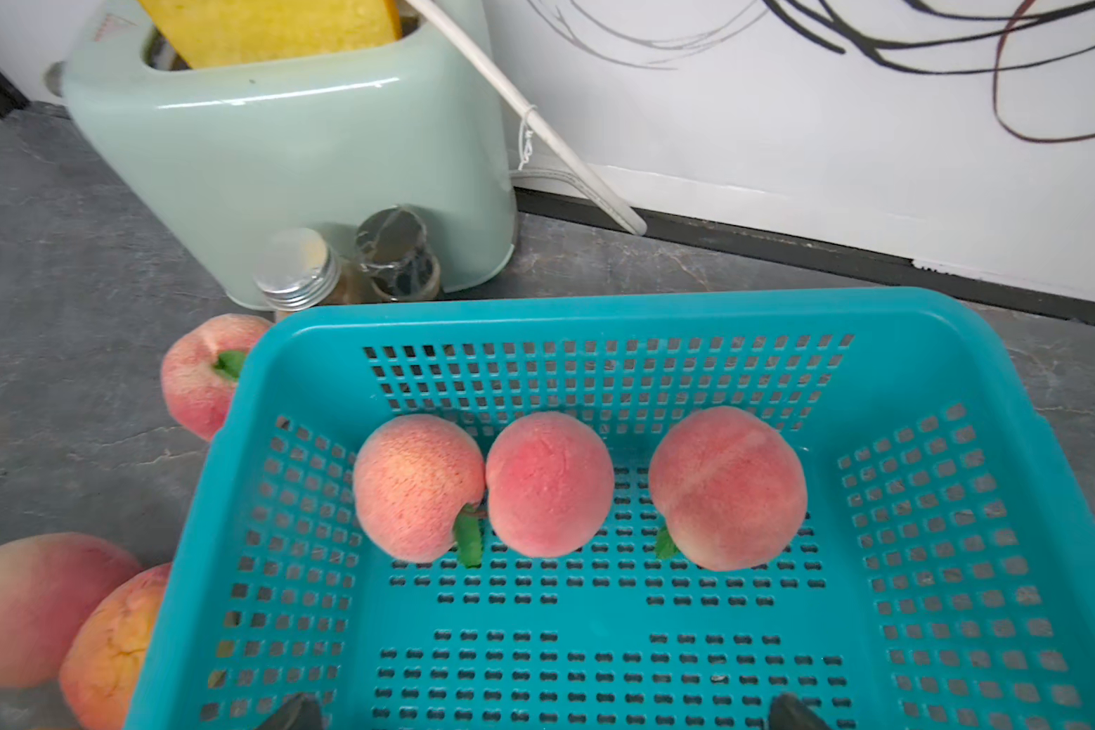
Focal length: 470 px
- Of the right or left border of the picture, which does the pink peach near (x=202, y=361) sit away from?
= right
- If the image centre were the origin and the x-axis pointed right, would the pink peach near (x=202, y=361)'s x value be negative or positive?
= negative
